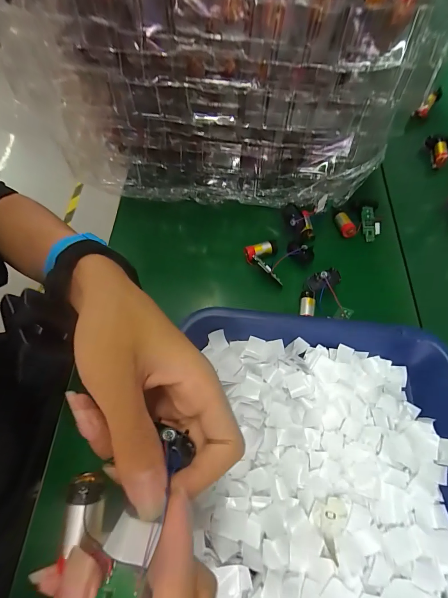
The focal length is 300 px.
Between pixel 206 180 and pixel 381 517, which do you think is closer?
pixel 381 517

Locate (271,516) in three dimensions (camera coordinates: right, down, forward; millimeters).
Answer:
(35, 161, 216)

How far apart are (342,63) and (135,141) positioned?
19.8 cm

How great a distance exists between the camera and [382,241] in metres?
0.347

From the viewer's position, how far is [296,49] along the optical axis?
0.666 ft

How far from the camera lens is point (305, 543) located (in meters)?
0.206

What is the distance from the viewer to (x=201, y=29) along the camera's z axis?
196 mm

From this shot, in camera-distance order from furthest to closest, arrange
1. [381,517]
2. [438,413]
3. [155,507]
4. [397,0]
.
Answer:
[438,413]
[381,517]
[397,0]
[155,507]

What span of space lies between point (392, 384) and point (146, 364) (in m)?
0.231

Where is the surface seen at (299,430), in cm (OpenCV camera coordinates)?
(6.3, 10.9, 24.3)

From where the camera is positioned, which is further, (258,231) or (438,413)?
(258,231)

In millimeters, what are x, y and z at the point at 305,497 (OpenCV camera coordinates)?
(63, 151, 222)

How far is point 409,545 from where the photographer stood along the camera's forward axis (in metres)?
0.209

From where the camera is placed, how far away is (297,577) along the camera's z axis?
196 mm

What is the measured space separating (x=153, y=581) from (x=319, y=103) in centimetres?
30.7

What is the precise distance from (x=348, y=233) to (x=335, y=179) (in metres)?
0.064

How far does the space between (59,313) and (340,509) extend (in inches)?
9.74

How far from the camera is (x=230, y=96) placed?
0.245 metres

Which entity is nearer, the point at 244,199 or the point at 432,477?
the point at 432,477

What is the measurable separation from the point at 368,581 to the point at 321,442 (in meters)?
0.091

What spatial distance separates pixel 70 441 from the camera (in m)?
0.317

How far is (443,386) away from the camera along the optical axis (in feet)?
0.818

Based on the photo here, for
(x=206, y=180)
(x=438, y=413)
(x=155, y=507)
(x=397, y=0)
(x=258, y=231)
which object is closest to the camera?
(x=155, y=507)
